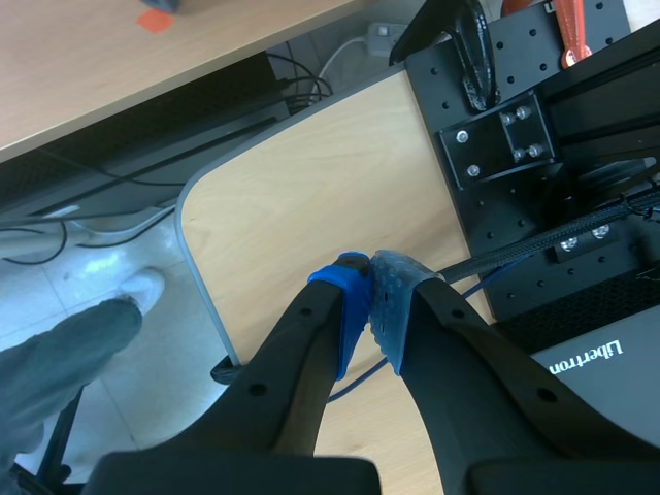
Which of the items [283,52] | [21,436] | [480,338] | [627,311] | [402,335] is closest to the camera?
[480,338]

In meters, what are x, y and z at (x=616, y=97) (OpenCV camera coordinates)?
(0.159, -0.089, 0.226)

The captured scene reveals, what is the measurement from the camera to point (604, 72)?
22.9 cm

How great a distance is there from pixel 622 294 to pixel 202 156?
0.554 metres

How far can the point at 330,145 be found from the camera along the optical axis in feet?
1.160

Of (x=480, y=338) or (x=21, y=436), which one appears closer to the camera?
(x=480, y=338)

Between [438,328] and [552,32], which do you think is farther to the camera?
[552,32]

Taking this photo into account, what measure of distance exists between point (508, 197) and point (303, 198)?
0.182 metres

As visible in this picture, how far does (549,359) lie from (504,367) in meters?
0.276

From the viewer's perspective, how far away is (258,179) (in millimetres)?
355

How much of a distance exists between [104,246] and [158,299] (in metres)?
0.192

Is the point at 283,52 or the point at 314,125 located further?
the point at 283,52

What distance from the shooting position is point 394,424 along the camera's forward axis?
1.284 ft

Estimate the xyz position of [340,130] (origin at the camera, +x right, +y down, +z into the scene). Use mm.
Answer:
(7, -109, 352)

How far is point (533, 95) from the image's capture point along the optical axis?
0.946 feet

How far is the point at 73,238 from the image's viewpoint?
103.8 centimetres

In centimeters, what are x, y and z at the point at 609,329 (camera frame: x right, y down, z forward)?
(21.1, 5.6, 30.6)

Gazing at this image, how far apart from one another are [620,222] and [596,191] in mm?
76

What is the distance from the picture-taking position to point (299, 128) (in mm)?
351

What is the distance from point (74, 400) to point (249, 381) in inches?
47.75

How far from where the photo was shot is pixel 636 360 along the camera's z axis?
0.309 meters

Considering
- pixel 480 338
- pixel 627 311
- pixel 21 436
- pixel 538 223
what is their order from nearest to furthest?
pixel 480 338 < pixel 627 311 < pixel 538 223 < pixel 21 436

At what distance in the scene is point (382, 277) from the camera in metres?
0.121
